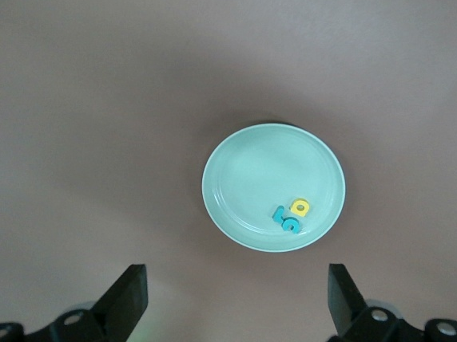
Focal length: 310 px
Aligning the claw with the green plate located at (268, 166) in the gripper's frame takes 1.0 inches right and 0.8 inches up.
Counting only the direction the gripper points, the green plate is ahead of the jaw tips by 10.9 inches.
